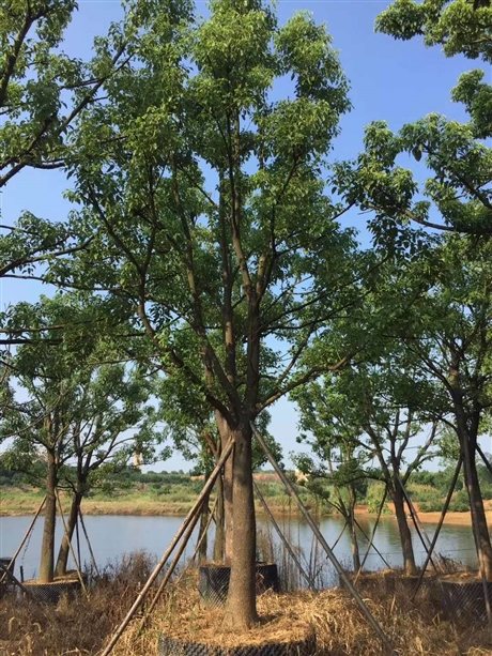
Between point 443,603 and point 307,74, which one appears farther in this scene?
point 443,603

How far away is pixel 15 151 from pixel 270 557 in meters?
7.58

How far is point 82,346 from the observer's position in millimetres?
5910

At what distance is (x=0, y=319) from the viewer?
6199 mm

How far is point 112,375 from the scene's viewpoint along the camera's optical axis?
11875 millimetres

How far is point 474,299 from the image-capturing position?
27.7 ft

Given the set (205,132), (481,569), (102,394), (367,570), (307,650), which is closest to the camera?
(307,650)

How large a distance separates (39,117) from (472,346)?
24.9 ft

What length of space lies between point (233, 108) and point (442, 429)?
929cm

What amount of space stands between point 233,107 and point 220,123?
36 cm

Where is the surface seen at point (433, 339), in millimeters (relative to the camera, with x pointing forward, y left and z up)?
(9406, -3088, -194)

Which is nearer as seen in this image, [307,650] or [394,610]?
[307,650]

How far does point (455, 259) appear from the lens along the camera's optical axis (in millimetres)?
7668

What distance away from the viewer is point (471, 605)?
24.5ft

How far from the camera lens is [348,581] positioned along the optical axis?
4996mm

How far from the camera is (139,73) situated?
219 inches

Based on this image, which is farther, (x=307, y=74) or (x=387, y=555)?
(x=387, y=555)

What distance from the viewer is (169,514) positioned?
40062 mm

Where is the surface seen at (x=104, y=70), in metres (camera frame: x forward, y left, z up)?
(5.64, 1.40, 2.54)

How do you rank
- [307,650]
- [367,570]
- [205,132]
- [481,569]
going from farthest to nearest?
1. [367,570]
2. [481,569]
3. [205,132]
4. [307,650]

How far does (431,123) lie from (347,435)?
8728 mm

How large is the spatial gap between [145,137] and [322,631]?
15.2 feet

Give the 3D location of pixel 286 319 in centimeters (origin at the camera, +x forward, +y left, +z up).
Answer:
(821, -58, 12)
